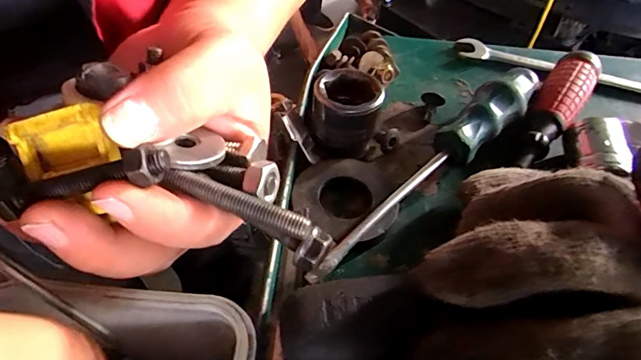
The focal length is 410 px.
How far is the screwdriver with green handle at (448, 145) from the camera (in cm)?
19.6
